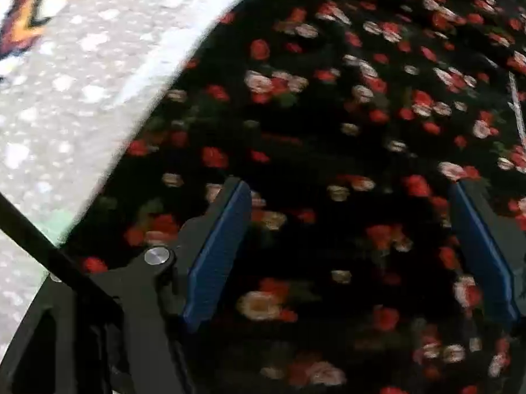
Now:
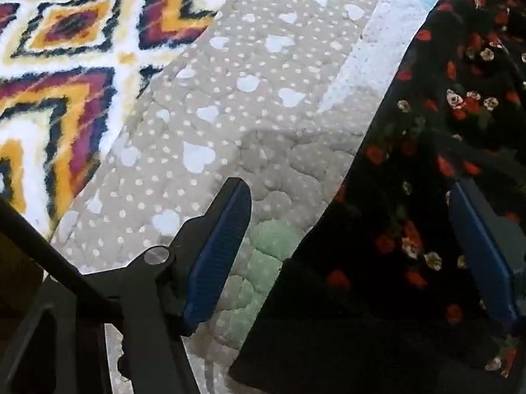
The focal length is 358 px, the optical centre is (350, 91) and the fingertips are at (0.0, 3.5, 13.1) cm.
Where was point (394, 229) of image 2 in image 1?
[143, 222]
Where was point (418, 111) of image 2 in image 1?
[195, 100]
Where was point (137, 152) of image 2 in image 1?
out of view
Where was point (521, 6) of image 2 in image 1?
out of view
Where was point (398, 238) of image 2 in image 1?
[145, 231]
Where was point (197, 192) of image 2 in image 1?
[12, 185]
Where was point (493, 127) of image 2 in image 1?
[299, 111]
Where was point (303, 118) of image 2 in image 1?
[100, 112]
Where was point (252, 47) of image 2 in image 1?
[70, 48]
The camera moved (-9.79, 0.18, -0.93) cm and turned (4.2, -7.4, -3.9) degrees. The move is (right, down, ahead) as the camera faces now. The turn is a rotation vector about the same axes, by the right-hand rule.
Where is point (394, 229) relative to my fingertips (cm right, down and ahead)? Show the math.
Same point in image 1: (143, 222)
Lens distortion: too large to triangulate
Depth: about 14.9 cm
Right of the camera: about 2.0 cm
Down from the camera: about 6.1 cm
Offset = (right, down, depth) - fingertips = (2.0, 6.1, 14.9) - (0.0, 3.5, 13.1) = (2.0, 2.6, 1.8) cm
Between the fingers? no
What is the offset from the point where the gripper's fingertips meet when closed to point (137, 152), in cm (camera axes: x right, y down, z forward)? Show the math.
Same point in image 1: out of view, so can't triangulate
Depth: about 15.2 cm
Right of the camera: about -10.5 cm
Down from the camera: about 3.0 cm
Offset = (right, down, depth) - fingertips = (-10.5, 3.0, 15.2) - (0.0, 3.5, 13.1) = (-10.5, -0.5, 2.1) cm
Between the fingers? no
